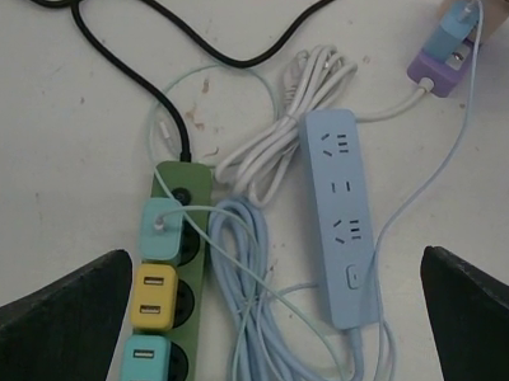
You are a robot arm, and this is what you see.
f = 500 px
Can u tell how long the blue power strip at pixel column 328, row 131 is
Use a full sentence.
Measured along its longest side, the blue power strip at pixel column 328, row 131 is about 6.9 inches.
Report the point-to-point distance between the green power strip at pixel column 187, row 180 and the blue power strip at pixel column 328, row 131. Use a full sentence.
The 3D distance between the green power strip at pixel column 187, row 180 and the blue power strip at pixel column 328, row 131 comes to 4.7 inches.
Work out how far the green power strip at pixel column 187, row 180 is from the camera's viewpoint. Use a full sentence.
The depth of the green power strip at pixel column 187, row 180 is 15.4 inches.
